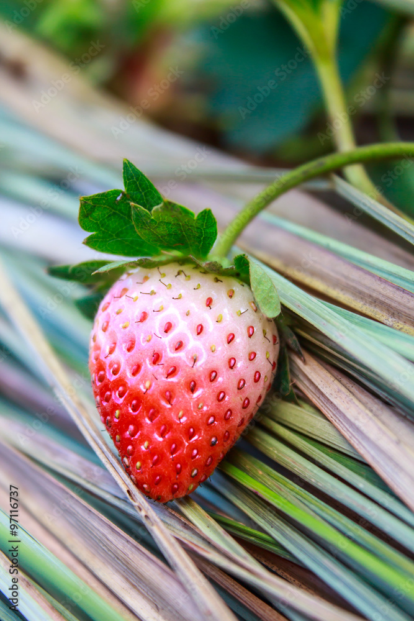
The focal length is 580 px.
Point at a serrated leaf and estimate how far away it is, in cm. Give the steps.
Location: (176, 228)
Opposite edges: (132, 217), (215, 238)
Size in pixels = √((215 - 132)² + (238 - 217)²) = 86 px
Physical size ≈ 1.3 cm
Depth = focal length · physical size / size in pixels = 580 · 1.3 / 86 = 8.8 cm
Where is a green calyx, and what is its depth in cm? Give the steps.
Location: (153, 241)
Opposite edges: (81, 225), (270, 281)
Size in pixels = √((270 - 81)² + (281 - 225)²) = 197 px
Physical size ≈ 3.0 cm
Depth = focal length · physical size / size in pixels = 580 · 3.0 / 197 = 8.8 cm
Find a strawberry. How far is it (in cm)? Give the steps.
Location: (173, 333)
Opposite edges: (131, 162), (195, 487)
Size in pixels = √((195 - 131)² + (487 - 162)²) = 331 px
Physical size ≈ 5.0 cm
Depth = focal length · physical size / size in pixels = 580 · 5.0 / 331 = 8.8 cm
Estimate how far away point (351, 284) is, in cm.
10.2
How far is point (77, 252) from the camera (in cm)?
13.3
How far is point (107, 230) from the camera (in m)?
0.089
